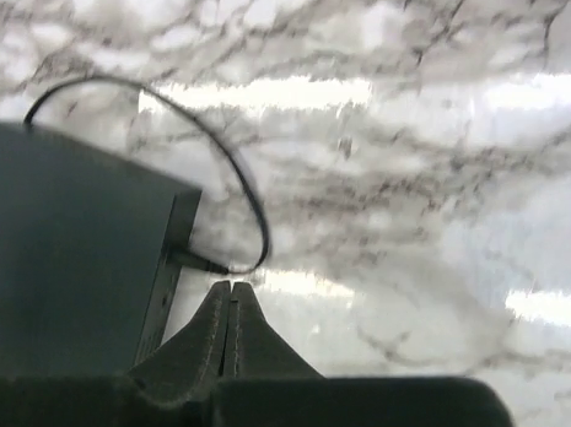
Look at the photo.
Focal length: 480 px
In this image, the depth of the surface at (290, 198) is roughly 202 mm.
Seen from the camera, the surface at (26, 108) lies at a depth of 233 mm.
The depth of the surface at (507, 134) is 176 mm.
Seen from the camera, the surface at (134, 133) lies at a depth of 218 mm.
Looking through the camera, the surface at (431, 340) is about 196 mm away.
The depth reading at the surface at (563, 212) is 175 mm.
